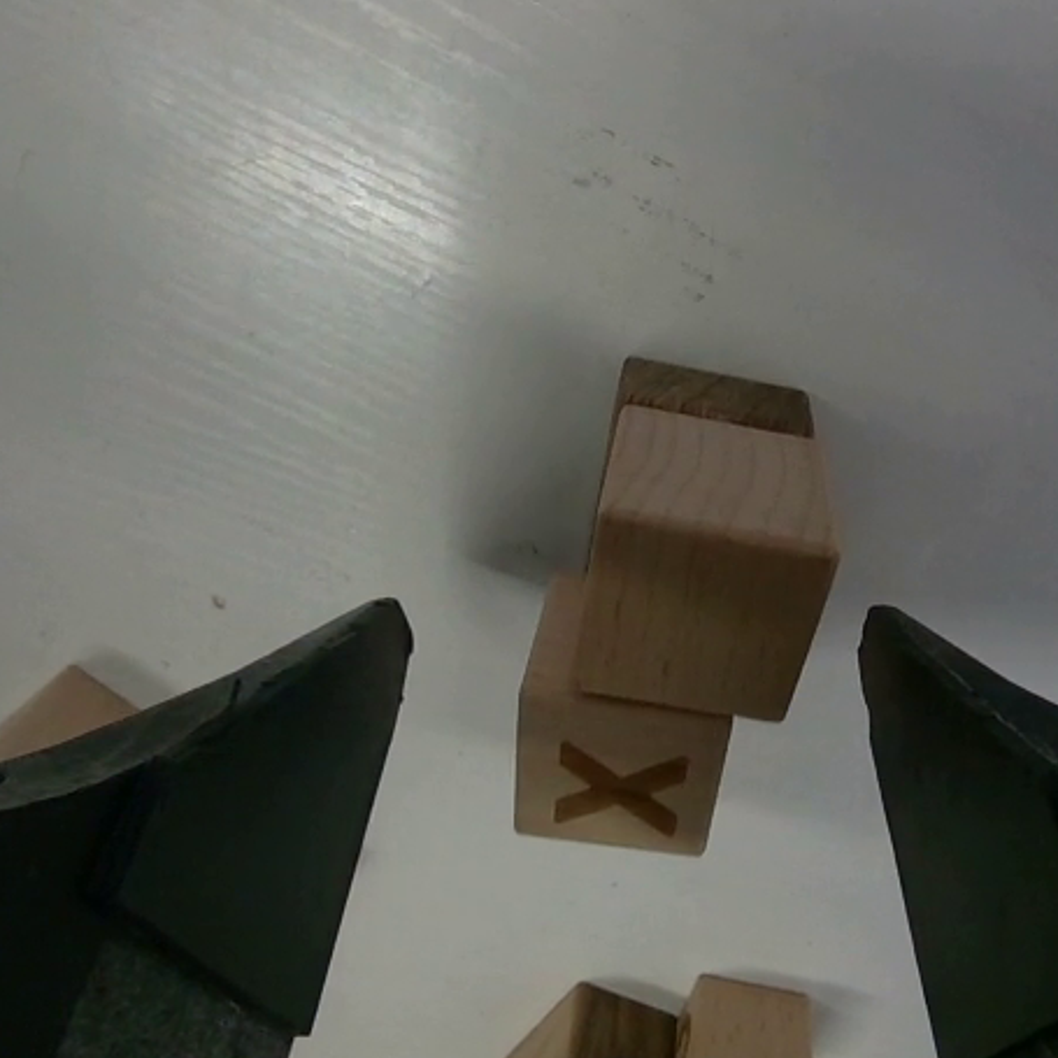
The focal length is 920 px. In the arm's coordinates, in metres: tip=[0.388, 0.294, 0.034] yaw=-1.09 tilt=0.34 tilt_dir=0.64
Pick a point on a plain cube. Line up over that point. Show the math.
Plain cube: at (715, 559)
Spot straight below the gripper: (629, 624)
Gap right in the image ≈ 0.014 m
Gap up in the image ≈ 0.031 m
Image right, in the arm's axes = (cos(yaw), sin(yaw)) = (cos(-1.09), sin(-1.09)) = (0.462, -0.887)
Image up, in the arm's axes = (-sin(yaw), cos(yaw)) = (0.887, 0.462)
Move = gap right * image right + gap up * image up = 0.014 * (0.462, -0.887) + 0.031 * (0.887, 0.462) = (0.034, 0.002) m
Goal = tip + move = (0.388, 0.294) + (0.034, 0.002) = (0.422, 0.296) m
Distance to move = sqrt(0.034^2 + 0.002^2) = 0.034 m
Lined up before moving (within 0.02 m)? 0.034 >= 0.02, so no
